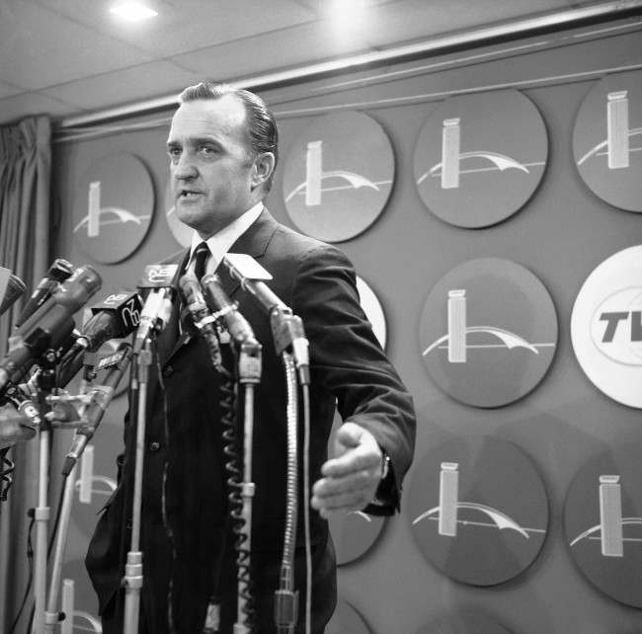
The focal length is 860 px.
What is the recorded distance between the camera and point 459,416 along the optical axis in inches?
106

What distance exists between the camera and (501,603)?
2.56 m

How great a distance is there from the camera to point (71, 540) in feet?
11.6

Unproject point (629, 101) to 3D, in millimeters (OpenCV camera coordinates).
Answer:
(892, -624, 2475)

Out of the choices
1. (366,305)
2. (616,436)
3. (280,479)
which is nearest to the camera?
(280,479)

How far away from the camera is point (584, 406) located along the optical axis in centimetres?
249

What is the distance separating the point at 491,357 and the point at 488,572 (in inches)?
25.2

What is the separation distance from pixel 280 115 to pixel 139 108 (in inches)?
28.1

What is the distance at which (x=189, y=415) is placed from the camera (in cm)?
140

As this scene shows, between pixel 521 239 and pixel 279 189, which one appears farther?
pixel 279 189

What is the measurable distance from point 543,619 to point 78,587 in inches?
74.3

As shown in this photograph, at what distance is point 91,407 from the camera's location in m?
1.21

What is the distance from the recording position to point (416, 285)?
2.83 metres

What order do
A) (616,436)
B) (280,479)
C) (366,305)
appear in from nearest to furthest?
(280,479) < (616,436) < (366,305)

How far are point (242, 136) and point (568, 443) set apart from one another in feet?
4.84

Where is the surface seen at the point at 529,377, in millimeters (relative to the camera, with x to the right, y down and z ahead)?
(623, 181, 2553)

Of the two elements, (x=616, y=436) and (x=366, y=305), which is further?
(x=366, y=305)

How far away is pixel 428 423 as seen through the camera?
9.02ft

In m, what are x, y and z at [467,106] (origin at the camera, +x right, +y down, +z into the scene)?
(0.47, -0.67, 2.74)

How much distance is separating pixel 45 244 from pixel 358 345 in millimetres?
2665

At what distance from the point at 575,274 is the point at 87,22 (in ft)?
5.73

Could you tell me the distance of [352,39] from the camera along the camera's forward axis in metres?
2.82
